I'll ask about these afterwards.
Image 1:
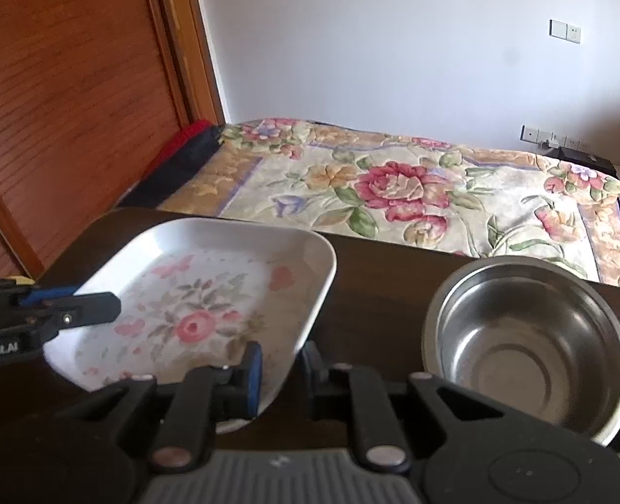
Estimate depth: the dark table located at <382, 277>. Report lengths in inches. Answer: 9.7 inches
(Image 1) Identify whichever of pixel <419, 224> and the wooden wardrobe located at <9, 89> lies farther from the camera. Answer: Pixel <419, 224>
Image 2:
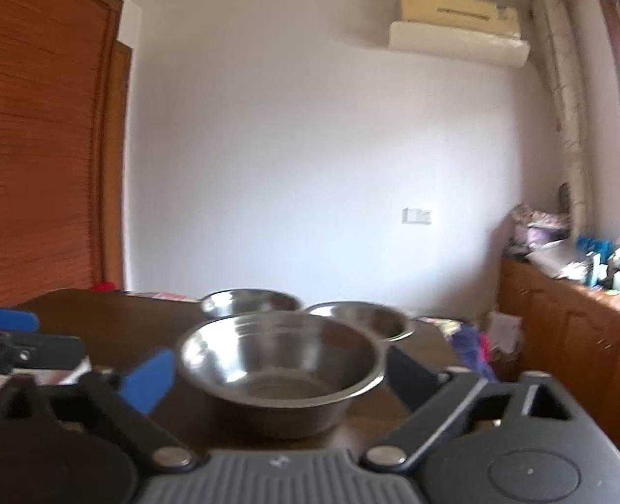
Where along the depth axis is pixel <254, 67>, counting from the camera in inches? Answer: 78.4 inches
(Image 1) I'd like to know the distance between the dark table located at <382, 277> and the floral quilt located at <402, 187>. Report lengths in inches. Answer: 29.0 inches
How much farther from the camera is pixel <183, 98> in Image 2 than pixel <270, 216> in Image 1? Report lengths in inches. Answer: 47.1 inches
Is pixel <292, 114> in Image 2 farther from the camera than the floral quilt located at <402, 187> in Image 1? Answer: Yes
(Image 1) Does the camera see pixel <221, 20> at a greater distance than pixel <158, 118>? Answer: Yes
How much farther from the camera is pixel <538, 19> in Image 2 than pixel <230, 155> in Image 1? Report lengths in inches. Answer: 19.0 inches
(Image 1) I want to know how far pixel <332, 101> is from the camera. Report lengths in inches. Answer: 71.4 inches
